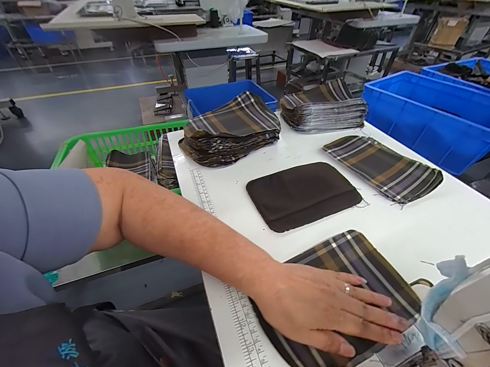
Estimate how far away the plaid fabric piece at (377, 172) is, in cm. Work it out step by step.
Edge pixels: (324, 144), (428, 194)
Physical size ≈ 24.8 cm
Size in the image = sqrt((428 - 324)^2 + (194 - 144)^2) = 115 px
Focal length ≈ 220 px
Distance = focal length * physical size / size in the image = 220 * 24.8 / 115 = 47.4 cm
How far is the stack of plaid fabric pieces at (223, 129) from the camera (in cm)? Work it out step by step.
Edge pixels: (186, 155), (272, 111)
Physical size ≈ 22.3 cm
Size in the image = sqrt((272 - 186)^2 + (155 - 111)^2) = 97 px
Distance = focal length * physical size / size in the image = 220 * 22.3 / 97 = 50.6 cm
